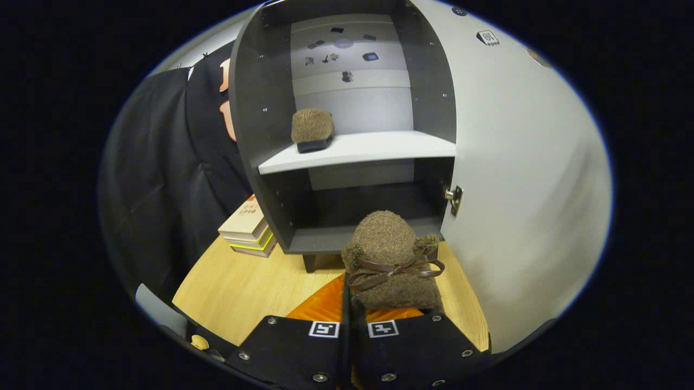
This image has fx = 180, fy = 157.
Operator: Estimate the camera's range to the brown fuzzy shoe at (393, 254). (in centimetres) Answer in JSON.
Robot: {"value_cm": 12.0}
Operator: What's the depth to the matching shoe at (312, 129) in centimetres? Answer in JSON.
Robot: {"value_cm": 25.3}
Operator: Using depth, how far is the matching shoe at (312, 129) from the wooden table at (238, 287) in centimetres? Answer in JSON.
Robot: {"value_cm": 48.0}
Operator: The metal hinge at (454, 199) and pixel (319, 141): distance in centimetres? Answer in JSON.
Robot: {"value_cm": 24.4}
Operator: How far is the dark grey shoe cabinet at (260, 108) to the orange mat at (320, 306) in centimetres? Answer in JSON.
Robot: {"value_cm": 33.9}
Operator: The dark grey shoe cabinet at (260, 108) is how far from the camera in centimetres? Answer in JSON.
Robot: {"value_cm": 24.5}
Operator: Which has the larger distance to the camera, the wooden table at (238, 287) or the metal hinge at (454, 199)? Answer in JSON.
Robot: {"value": "wooden table"}
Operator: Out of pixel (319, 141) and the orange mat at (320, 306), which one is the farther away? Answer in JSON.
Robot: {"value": "pixel (319, 141)"}
